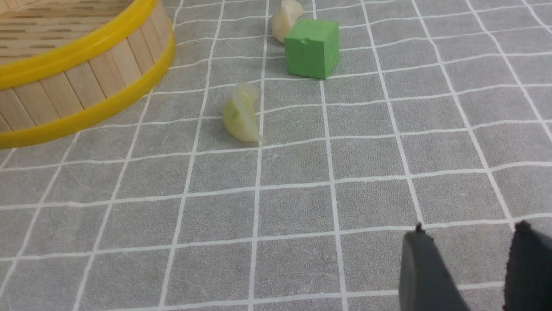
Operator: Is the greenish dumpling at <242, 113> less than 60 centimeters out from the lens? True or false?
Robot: True.
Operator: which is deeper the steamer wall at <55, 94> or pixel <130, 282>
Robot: The steamer wall at <55, 94>.
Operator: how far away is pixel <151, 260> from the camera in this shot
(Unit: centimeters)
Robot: 27.2 centimeters.
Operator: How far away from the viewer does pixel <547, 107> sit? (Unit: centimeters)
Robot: 31.7 centimeters.
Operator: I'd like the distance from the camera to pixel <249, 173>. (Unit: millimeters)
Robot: 312 millimeters.
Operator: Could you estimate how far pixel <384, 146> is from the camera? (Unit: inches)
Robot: 12.3 inches.
